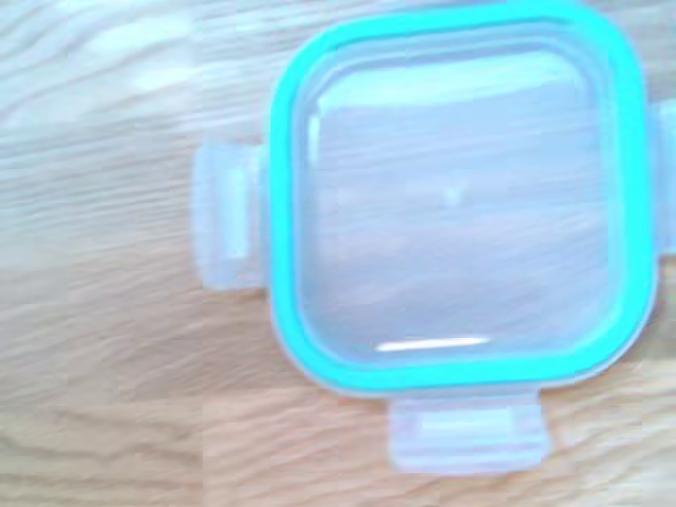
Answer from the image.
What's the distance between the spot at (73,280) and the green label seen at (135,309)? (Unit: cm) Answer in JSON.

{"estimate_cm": null}

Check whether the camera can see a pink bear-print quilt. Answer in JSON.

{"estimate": false}

quick q: the lid seen at (453,200) under 47 cm from the cam? Answer in JSON.

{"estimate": true}

Range to the spot at (22,90)? (Unit: cm) Answer in JSON.

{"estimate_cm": 23.7}

Estimate the real-world distance between the spot at (555,359) and the spot at (498,293). (Unit: cm) Answer in JSON.

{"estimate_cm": 2.8}

